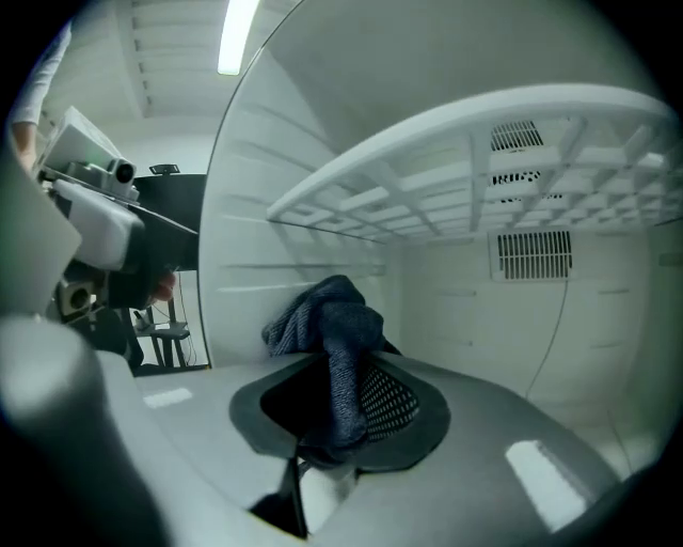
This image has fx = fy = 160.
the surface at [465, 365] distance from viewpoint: 15.2 centimetres
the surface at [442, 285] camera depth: 17.7 centimetres
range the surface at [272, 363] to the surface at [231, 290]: 4.6 centimetres
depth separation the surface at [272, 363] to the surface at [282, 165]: 2.4 centimetres
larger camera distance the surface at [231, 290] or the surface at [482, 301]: the surface at [482, 301]
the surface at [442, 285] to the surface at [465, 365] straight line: 10.5 centimetres
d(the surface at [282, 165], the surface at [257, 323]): 10.8 centimetres
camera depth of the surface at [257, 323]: 8.6 centimetres
